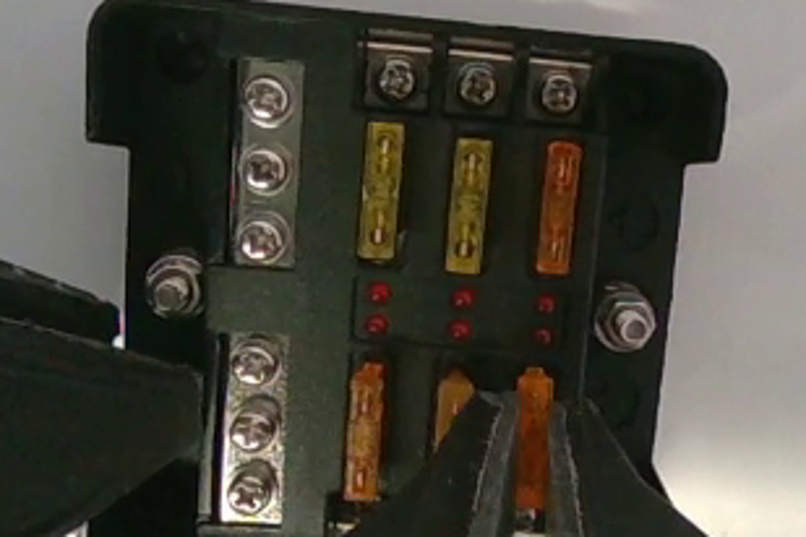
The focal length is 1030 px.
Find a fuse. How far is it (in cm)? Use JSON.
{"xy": [382, 152], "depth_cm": 14.6}
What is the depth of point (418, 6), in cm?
17.1
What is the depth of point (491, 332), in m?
0.156
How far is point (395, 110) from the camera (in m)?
0.149
